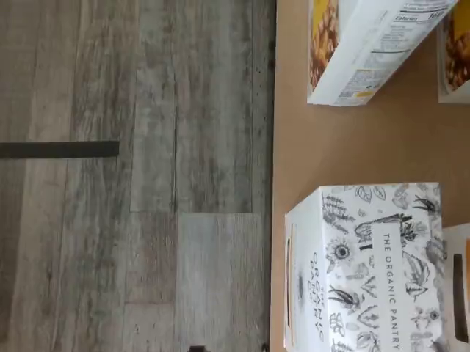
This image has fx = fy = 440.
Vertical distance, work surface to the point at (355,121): 0 inches.
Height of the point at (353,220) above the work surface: 7 inches.
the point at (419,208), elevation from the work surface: 7 inches.
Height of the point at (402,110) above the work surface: 0 inches.
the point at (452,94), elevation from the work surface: 1 inch.
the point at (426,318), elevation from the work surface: 7 inches.
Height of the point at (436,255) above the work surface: 7 inches.
